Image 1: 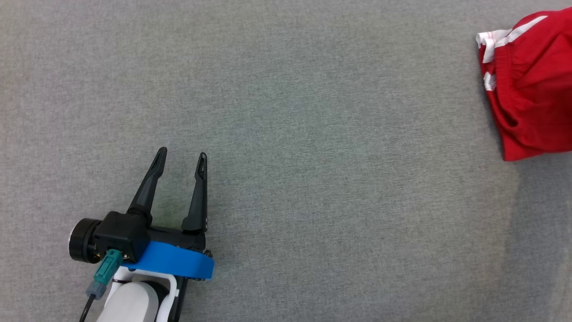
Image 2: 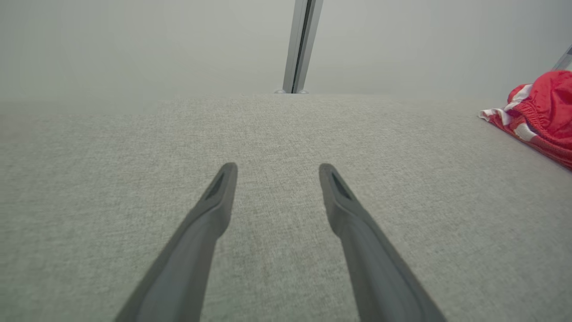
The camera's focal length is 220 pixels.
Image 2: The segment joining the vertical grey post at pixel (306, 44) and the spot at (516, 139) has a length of 463 millimeters.
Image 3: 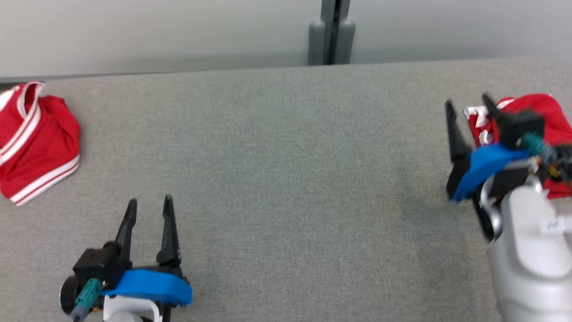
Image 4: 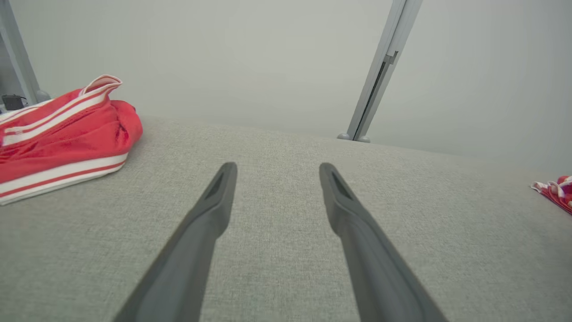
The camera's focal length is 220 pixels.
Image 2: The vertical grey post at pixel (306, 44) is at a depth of 556 millimeters.
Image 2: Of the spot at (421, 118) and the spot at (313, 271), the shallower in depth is the spot at (313, 271).
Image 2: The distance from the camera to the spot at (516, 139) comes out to 287 millimeters.
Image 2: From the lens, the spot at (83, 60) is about 449 millimeters away.
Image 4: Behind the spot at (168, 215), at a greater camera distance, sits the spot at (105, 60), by 392 millimeters.
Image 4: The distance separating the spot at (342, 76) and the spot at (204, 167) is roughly 494 millimeters.
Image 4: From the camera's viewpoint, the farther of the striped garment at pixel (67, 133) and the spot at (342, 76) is the spot at (342, 76).
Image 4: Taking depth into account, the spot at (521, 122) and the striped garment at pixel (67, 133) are 1112 millimeters apart.
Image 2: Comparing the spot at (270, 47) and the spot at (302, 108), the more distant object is the spot at (270, 47).
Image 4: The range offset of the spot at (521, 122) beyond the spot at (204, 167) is 412 millimeters.
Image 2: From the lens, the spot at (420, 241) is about 140 millimeters away.
